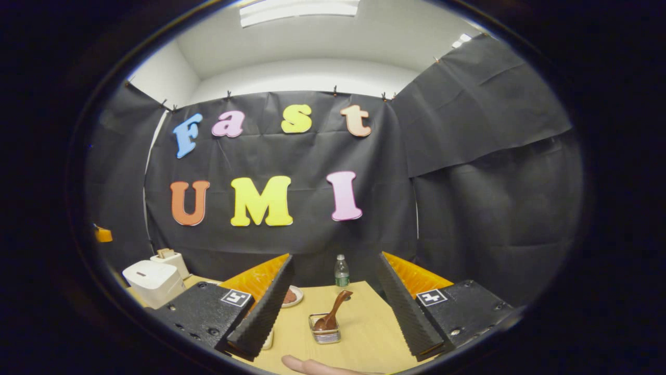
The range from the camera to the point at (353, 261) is 0.874 m.
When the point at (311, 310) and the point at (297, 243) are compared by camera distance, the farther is the point at (297, 243).
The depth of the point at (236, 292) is 0.066 m.
